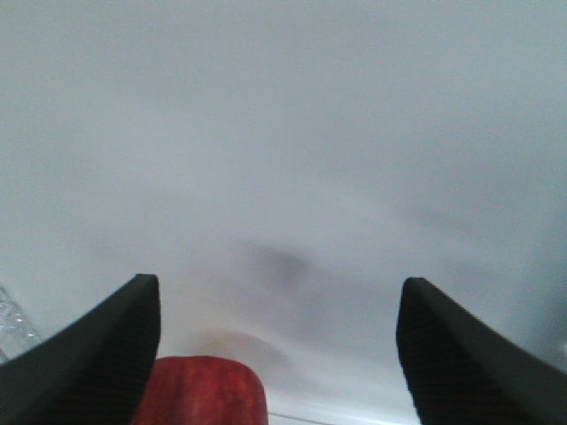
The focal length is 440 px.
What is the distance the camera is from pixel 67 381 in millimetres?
70

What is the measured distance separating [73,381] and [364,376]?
178 millimetres

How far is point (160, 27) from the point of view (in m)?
0.161

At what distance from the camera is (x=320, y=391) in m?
0.230

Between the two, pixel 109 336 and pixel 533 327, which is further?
pixel 533 327

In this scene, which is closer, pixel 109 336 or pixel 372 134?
pixel 109 336

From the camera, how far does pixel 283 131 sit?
0.556 ft

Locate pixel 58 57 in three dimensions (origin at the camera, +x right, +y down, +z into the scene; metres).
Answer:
(-0.084, -0.053, 0.167)

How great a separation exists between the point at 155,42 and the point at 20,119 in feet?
0.212

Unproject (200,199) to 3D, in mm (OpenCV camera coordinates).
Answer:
(-34, 1, 184)

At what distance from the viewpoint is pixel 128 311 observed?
0.319 feet

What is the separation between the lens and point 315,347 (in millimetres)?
220

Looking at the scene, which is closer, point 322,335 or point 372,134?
point 372,134

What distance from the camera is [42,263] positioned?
212 millimetres

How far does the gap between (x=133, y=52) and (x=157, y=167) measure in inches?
1.75

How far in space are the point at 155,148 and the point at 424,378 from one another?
12.7 centimetres

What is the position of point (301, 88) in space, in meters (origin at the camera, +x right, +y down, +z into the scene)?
(0.007, -0.040, 0.162)

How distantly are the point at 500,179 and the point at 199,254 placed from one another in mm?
128

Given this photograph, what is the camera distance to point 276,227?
0.188 m

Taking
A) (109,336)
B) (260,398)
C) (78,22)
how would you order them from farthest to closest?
(260,398), (78,22), (109,336)

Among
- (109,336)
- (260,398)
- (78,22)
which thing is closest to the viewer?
(109,336)

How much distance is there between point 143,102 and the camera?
0.559 feet

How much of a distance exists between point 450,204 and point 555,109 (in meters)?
0.048
